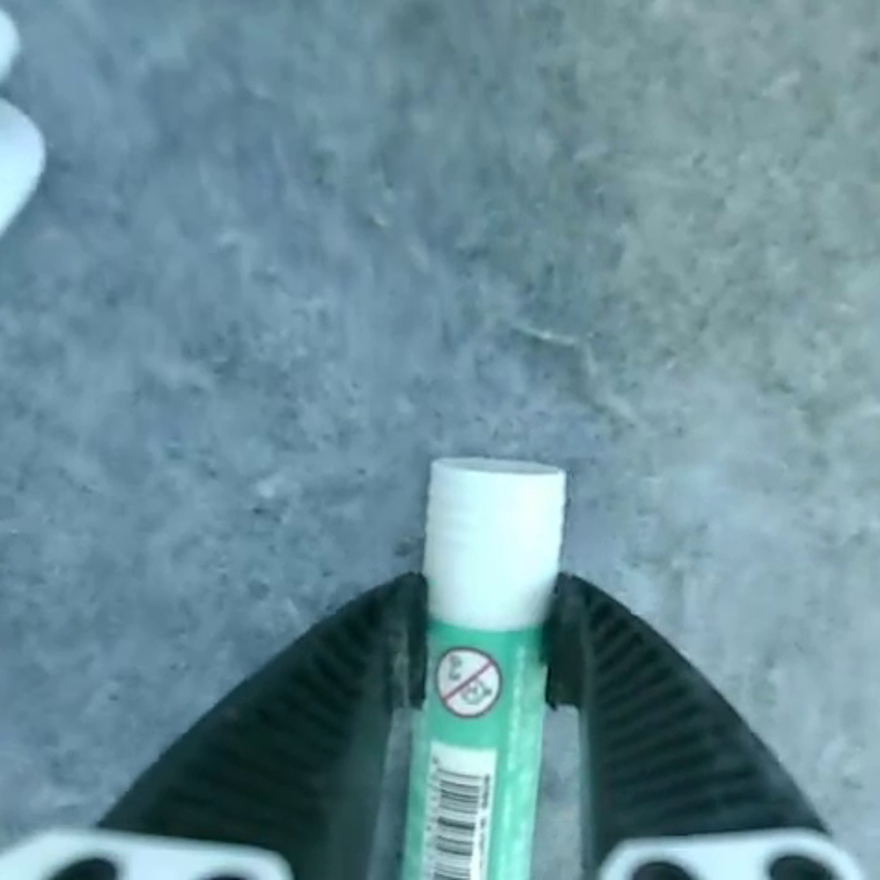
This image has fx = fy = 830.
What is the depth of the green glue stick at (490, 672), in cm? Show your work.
Physical size ≈ 1.7 cm
Opposite edges: (426, 668), (544, 676)
Apparent size = √((544 - 426)² + (676 - 668)²) = 118 px
Distance = focal length × physical size / apparent size = 830 × 1.7 / 118 = 12.0 cm
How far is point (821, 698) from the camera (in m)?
0.131
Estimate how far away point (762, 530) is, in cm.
12.8
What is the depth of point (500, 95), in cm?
12.0
